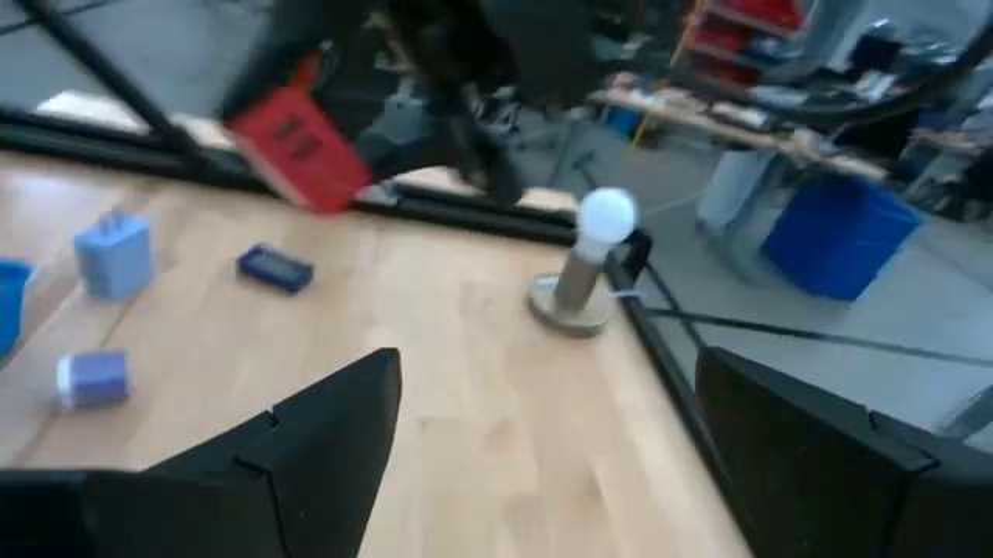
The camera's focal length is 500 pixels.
I'm about to grab the red block @ (298, 149). How wide is it? Report lengths in mm. about 33 millimetres
Work out how long the small blue block @ (115, 241) is. Report lengths in mm. about 68 millimetres
What is the direct line distance between the small blue block @ (115, 241) and the red block @ (298, 149)? Report lengths in mm. about 293 millimetres
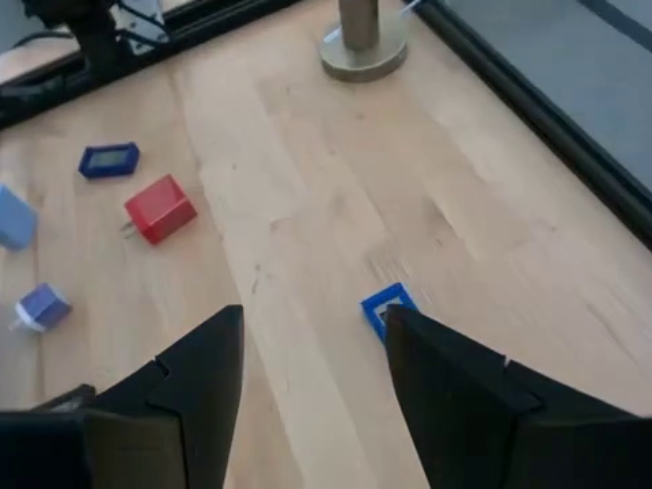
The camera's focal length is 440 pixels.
What is the direct line distance between the red block @ (162, 211) and the small blue block @ (2, 216)? Report lengths in mm. about 171 millimetres
